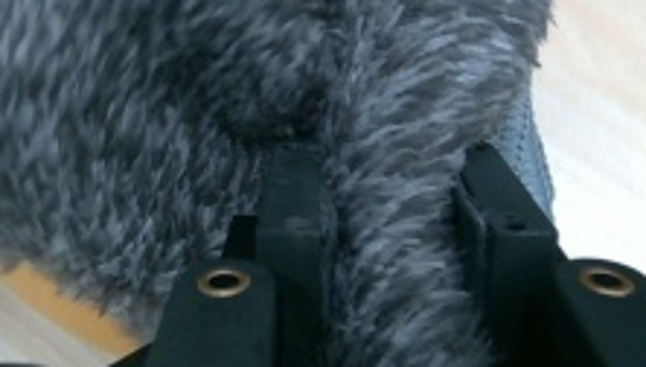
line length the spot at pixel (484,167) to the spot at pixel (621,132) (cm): 19
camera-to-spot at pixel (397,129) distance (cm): 9
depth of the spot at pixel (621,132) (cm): 25
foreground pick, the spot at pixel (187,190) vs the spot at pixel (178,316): spot at pixel (178,316)
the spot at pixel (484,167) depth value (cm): 9
